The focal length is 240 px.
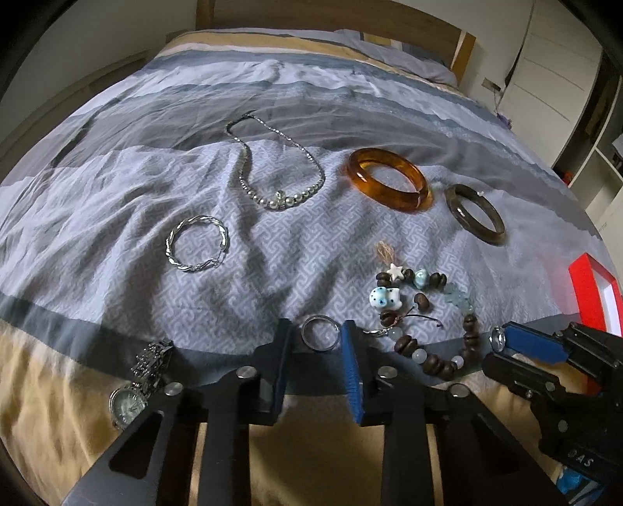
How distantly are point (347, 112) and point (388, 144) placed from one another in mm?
91

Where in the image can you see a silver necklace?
(280, 171)

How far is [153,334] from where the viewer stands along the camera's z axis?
9.7cm

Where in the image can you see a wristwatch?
(136, 383)

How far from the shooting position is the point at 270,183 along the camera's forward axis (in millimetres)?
164

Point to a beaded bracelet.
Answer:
(428,311)

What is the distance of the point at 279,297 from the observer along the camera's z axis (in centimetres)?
12.0

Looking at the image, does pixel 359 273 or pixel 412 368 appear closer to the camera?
pixel 412 368

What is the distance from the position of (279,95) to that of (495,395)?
0.416 metres

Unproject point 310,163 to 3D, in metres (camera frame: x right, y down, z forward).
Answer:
(-0.006, -0.085, 0.187)

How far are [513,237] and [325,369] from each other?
0.785ft

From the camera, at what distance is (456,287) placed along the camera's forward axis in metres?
0.137

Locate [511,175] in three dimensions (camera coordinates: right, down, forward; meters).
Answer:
(0.340, -0.158, 0.297)

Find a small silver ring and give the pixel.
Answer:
(319, 332)

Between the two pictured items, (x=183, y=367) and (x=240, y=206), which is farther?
(x=240, y=206)

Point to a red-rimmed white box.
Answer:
[593,295]

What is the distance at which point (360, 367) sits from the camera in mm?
83

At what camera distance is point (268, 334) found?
11.0cm

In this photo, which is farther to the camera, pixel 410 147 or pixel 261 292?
pixel 410 147

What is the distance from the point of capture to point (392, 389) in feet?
0.228

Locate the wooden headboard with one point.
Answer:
(331, 19)

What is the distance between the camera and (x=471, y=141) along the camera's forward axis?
0.341m

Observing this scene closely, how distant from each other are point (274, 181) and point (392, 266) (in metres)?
0.102
